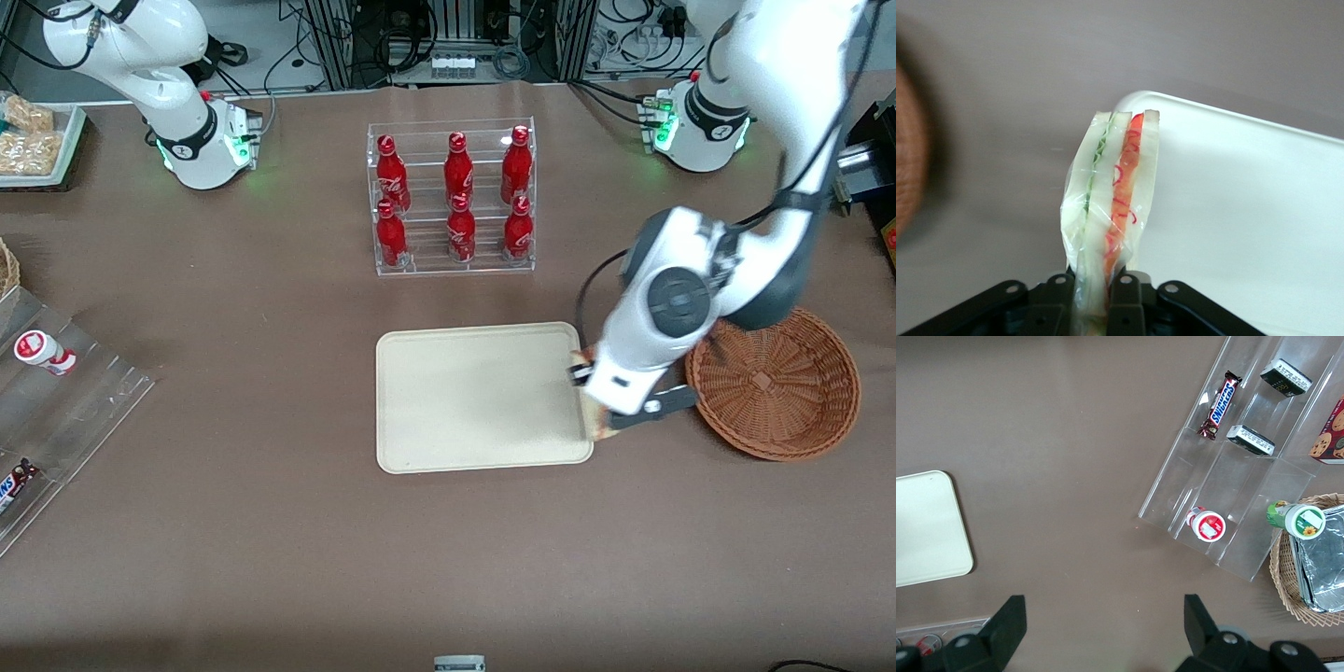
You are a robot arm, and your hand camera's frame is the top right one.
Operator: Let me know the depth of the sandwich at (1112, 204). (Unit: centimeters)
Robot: 13.7 cm.
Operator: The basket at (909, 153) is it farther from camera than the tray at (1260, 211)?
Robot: No
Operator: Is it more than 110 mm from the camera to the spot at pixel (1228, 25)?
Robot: Yes
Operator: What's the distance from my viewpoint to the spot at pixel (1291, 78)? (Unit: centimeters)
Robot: About 27.4 cm.
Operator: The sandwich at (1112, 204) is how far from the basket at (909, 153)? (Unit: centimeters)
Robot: That's roughly 22.0 cm.
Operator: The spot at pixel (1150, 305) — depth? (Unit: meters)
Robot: It's about 0.107 m away.
